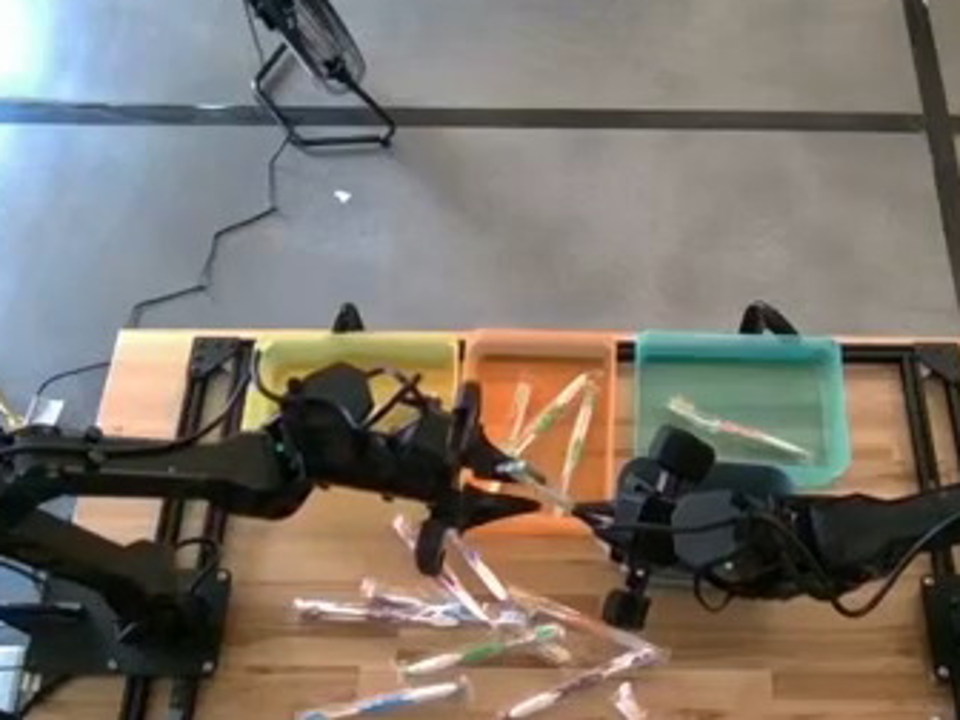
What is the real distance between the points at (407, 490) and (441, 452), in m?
0.07
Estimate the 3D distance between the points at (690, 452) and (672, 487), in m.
0.04
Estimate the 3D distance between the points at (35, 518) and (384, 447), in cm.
30.0
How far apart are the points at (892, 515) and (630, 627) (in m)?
0.24
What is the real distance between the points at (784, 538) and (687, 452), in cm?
13.1
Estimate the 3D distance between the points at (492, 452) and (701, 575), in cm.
21.9
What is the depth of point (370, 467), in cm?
81.2
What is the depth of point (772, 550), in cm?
72.9
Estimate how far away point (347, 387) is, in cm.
75.5
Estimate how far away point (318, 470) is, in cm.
81.8
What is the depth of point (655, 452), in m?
0.82
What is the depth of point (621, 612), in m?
0.80
